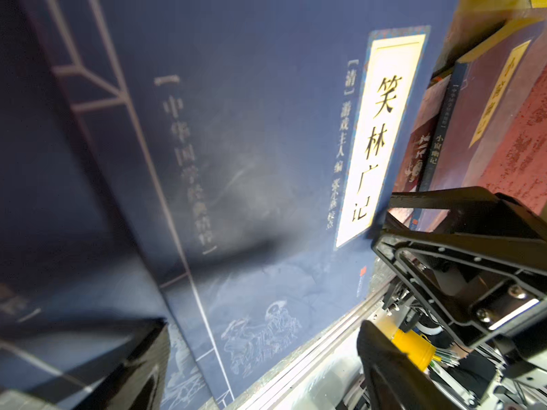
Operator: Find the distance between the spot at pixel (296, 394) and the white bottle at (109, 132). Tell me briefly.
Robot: I don't see a white bottle.
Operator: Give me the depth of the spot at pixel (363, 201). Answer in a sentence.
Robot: The picture puts the spot at pixel (363, 201) at a depth of 12.8 cm.
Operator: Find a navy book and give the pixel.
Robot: (258, 160)
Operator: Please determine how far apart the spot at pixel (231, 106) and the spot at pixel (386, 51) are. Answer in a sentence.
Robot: The segment joining the spot at pixel (231, 106) and the spot at pixel (386, 51) has a length of 6.5 cm.
